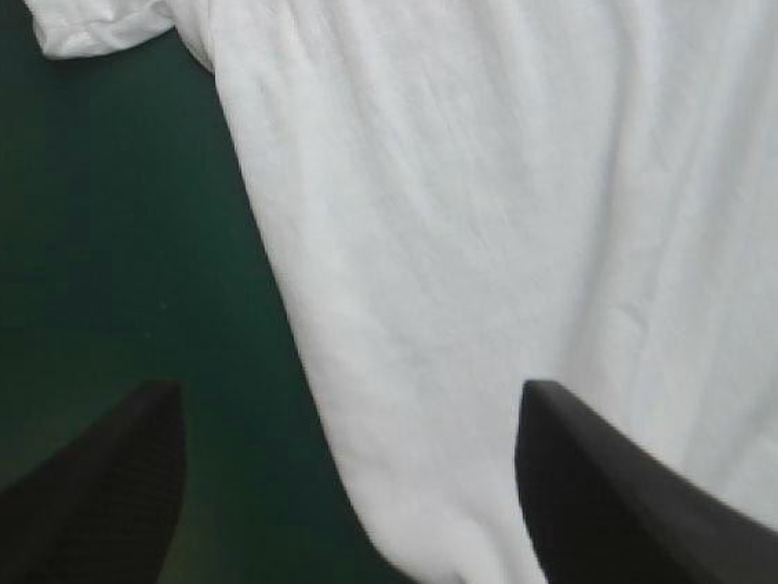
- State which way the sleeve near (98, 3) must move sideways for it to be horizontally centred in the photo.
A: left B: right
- B
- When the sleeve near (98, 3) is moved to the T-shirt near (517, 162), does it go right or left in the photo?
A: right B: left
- A
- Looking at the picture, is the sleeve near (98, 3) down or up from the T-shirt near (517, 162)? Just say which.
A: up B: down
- A
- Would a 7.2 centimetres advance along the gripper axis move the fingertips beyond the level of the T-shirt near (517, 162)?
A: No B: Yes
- A
